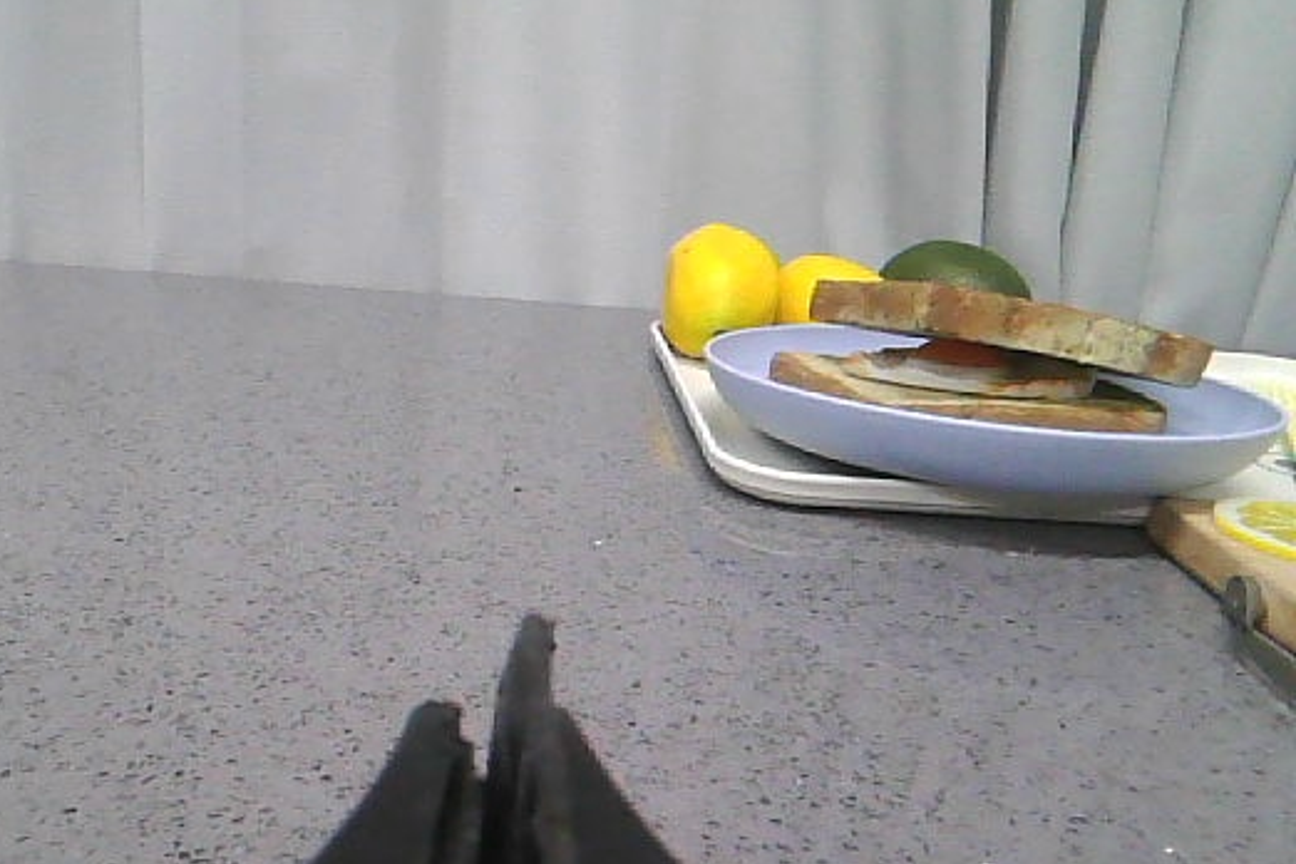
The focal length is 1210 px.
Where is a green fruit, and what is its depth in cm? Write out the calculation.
Position in the image: (952, 261)
Edges: (891, 256), (1019, 273)
Span in pixels = √((1019 − 891)² + (273 − 256)²) = 129 px
Real span ≈ 6.5 cm
Depth = focal length × real span ÷ span in pixels = 1210 × 6.5 ÷ 129 = 61.0 cm
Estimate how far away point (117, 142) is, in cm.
74.2
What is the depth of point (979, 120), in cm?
72.6
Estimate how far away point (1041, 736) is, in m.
0.317
